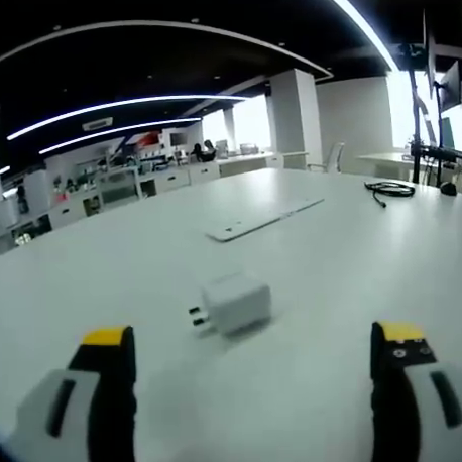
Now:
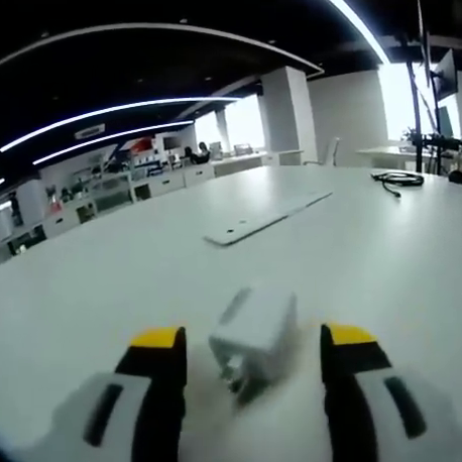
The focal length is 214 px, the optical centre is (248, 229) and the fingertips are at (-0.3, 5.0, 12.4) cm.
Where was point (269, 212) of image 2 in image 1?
[265, 214]
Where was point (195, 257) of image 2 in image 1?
[193, 252]
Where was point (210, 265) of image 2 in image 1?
[209, 257]
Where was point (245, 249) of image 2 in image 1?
[240, 245]
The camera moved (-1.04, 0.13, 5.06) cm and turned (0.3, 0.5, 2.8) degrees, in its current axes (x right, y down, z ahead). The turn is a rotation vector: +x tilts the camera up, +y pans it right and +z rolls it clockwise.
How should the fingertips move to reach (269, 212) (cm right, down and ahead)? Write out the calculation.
In image 1: (265, 214)
Lens distortion: small
With the camera's turn undone = (265, 214) rotated by (-0.3, -0.5, -2.8) degrees = (262, 214)
Parallax in x = 262 - 269 = -7 px, too small to triangulate
Estimated depth: about 36.7 cm
Right of the camera = (x - centre x) * depth / focal length = (269 - 248) * 36.7 / 214 = 3.6 cm
Down from the camera = (y - centre y) * depth / focal length = (212 - 229) * 36.7 / 214 = -2.9 cm
From the fingertips = (right, down, depth) - fingertips = (3.6, -2.9, 36.7) - (-0.3, 5.0, 12.4) = (3.9, -7.9, 24.3) cm
Between the fingers? no
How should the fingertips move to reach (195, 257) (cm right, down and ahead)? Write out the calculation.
In image 1: (193, 252)
Lens distortion: small
With the camera's turn undone = (193, 252) rotated by (-0.3, -0.5, -2.8) degrees = (192, 256)
Parallax in x = 192 - 195 = -3 px, too small to triangulate
Estimated depth: about 25.5 cm
Right of the camera: about -6.6 cm
Down from the camera: about 3.4 cm
From the fingertips = (right, down, depth) - fingertips = (-6.6, 3.4, 25.5) - (-0.3, 5.0, 12.4) = (-6.3, -1.6, 13.1) cm
Between the fingers? no
